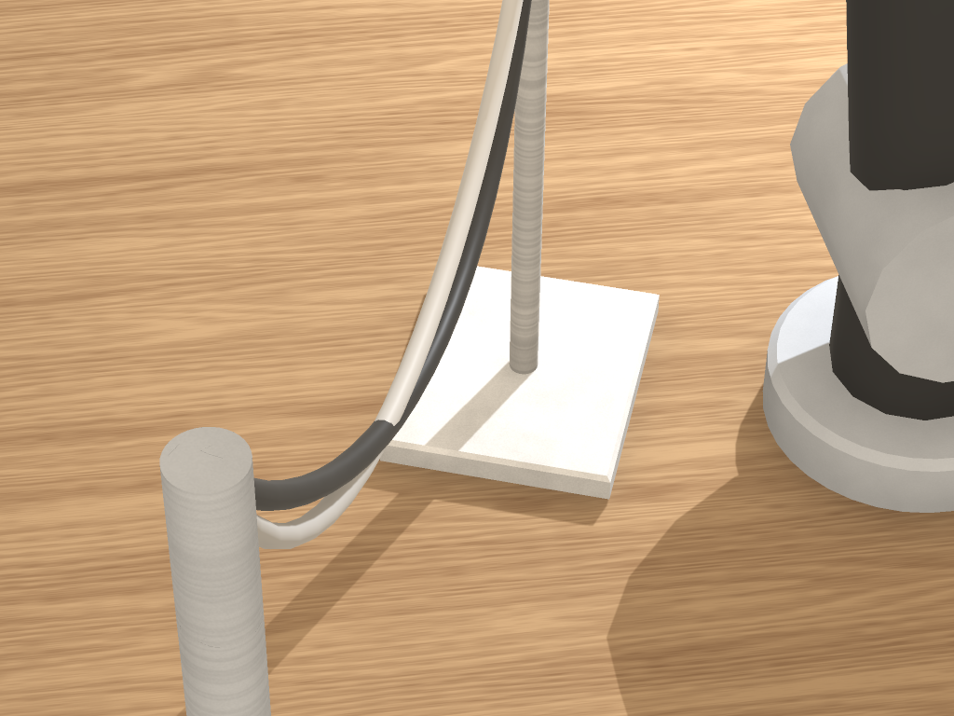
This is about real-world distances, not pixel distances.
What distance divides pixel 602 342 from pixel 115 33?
0.37 meters

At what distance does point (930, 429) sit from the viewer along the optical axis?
48.11 inches

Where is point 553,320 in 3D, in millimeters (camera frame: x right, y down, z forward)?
(37, -18, 1301)

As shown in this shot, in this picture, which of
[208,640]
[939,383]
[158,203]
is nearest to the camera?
[208,640]

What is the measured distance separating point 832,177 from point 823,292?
11.9 centimetres

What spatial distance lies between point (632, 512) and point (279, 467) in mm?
164

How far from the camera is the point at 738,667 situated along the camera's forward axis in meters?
1.17

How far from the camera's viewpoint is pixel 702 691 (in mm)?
1157

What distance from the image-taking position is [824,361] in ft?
4.11

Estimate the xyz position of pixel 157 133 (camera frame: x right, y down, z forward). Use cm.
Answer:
(-16.8, -11.8, 142.3)

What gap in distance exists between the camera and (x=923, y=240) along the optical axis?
112.2 cm

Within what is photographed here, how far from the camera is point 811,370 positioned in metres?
1.25

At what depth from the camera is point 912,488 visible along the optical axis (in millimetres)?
1217

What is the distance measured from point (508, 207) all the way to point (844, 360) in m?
0.23

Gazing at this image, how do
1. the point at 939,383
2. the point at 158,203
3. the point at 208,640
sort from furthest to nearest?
the point at 158,203 → the point at 939,383 → the point at 208,640

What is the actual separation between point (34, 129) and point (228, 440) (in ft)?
2.44

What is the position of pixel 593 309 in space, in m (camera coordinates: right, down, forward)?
(0.056, -0.024, 1.307)

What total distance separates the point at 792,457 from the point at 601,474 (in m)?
0.09

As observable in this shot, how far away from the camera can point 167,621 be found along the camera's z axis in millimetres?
1183

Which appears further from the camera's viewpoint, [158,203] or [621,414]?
[158,203]

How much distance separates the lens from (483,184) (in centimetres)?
108.7

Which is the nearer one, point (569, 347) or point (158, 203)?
point (569, 347)
